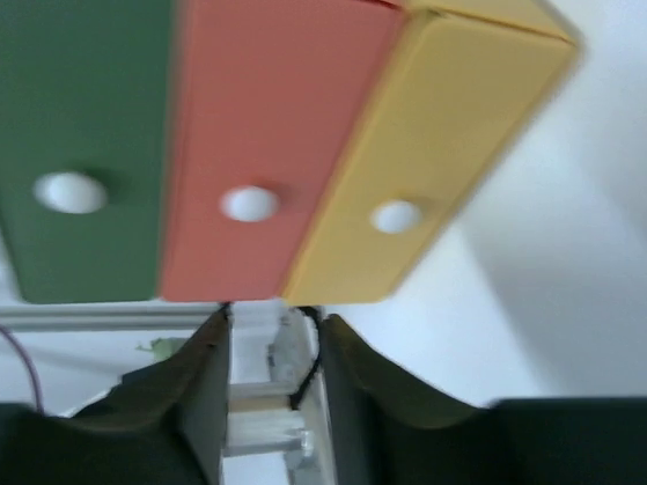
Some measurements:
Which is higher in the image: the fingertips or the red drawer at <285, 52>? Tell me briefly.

In the image, the red drawer at <285, 52> appears higher than the fingertips.

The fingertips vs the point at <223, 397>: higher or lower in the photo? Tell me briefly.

The fingertips are higher in the photo.

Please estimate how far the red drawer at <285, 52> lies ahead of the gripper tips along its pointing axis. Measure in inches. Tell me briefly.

Roughly 2.8 in ahead of the tips.

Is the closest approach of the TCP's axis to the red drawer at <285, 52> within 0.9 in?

No

